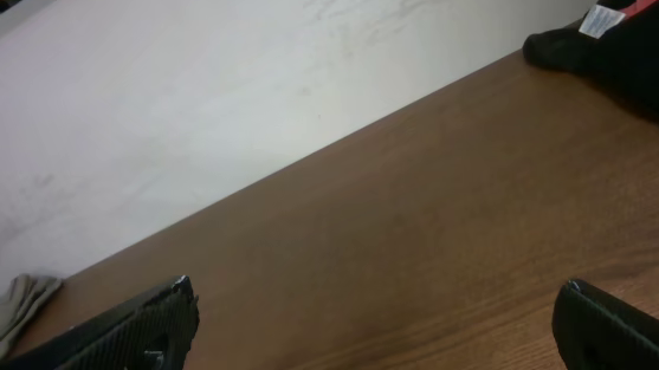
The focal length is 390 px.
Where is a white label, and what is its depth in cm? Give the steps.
Pixel: (603, 17)
Opposite edges: (594, 36), (609, 8)
Size in pixels = √((609 − 594)² + (36 − 8)²) = 32 px
Actual size ≈ 3.5 cm
Depth = focal length × actual size / size in pixels = 390 × 3.5 / 32 = 42.7 cm
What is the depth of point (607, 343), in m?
0.07
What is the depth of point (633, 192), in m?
0.29
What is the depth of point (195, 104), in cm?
59.5
